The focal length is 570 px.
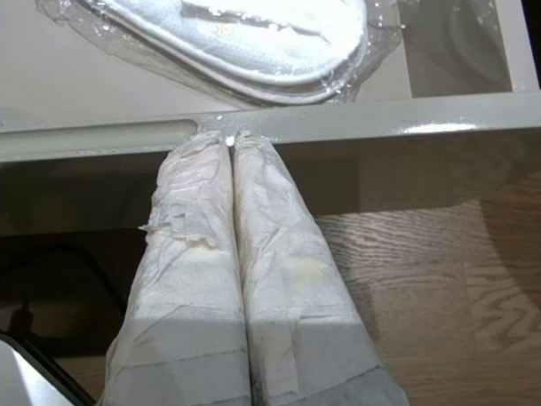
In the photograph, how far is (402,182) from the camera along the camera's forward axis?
37.8cm

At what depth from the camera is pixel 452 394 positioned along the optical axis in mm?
850

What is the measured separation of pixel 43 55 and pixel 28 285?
43.9cm

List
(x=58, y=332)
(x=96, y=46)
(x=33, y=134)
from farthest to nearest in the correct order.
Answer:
(x=58, y=332), (x=96, y=46), (x=33, y=134)

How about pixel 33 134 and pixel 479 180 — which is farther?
pixel 479 180

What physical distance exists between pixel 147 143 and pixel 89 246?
61.2 centimetres

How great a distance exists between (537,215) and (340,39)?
57.8cm

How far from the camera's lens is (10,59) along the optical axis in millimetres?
484

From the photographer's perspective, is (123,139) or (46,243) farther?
(46,243)

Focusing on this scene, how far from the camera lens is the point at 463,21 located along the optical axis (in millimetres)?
408

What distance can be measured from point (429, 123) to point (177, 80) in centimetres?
26.6

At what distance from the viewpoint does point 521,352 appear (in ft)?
2.869

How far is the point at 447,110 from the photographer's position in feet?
0.965

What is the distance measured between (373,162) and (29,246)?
65.9 centimetres

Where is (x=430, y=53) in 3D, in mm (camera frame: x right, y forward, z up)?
(122, 468, 116)

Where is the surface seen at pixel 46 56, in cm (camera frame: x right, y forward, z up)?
(-20.1, 48.9, 13.2)

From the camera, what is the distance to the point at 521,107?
29.8cm

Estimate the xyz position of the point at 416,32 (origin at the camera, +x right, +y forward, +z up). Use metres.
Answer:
(0.116, 0.485, 0.139)

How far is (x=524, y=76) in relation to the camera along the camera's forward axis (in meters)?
0.360

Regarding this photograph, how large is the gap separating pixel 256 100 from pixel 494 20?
19.0cm

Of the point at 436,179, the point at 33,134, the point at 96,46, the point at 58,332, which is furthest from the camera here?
the point at 58,332

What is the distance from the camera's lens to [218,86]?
49.3 centimetres

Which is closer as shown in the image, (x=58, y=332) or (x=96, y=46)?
(x=96, y=46)
